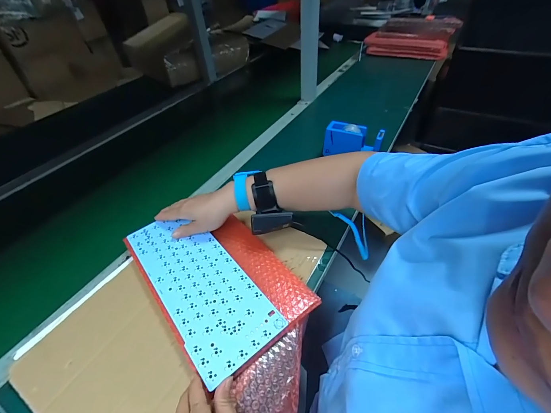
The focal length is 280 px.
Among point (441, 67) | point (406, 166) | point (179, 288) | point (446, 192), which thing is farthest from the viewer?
point (441, 67)

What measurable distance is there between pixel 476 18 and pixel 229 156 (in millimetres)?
1221

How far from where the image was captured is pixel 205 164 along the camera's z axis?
0.907 metres

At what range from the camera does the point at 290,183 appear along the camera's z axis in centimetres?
44.8

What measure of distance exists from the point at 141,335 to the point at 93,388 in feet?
0.253

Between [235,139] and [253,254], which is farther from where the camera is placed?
[235,139]

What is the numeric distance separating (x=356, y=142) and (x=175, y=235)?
445mm

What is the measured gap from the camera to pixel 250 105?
3.580 ft

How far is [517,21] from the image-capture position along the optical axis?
1.149 metres

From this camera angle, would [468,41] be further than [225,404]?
Yes

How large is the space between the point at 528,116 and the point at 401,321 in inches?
62.14

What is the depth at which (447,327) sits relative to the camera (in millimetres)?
212

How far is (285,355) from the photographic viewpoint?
1.209 ft

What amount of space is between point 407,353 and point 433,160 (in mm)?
225

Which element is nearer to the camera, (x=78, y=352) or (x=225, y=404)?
(x=225, y=404)

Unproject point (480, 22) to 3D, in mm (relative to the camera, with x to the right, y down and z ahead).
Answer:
(877, -789, 1186)

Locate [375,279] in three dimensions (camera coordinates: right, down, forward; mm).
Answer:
(114, 84, 316)

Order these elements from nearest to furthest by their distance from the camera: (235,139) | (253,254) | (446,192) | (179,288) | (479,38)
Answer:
(446,192)
(179,288)
(253,254)
(235,139)
(479,38)

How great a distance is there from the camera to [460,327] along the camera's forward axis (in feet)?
0.673

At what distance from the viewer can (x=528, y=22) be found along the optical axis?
114.0 cm

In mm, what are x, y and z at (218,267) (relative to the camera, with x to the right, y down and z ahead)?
(-92, 98, 440)

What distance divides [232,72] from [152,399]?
115.7 centimetres

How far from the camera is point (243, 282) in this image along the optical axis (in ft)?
1.373
